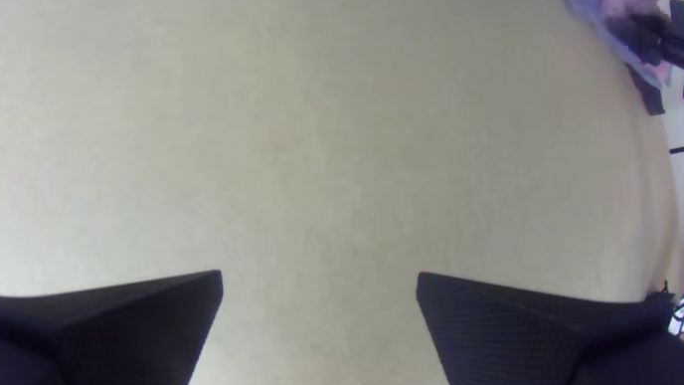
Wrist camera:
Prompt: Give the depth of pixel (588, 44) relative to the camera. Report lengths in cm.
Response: Approx. 37.6 cm.

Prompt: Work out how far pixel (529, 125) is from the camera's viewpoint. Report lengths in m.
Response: Approx. 0.301 m.

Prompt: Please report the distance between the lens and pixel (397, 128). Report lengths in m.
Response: Approx. 0.250 m.

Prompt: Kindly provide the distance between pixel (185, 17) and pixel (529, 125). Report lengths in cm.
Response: Approx. 31.9 cm.

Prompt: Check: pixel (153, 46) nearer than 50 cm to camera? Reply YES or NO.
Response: YES.

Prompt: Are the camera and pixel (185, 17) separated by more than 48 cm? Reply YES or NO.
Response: NO.

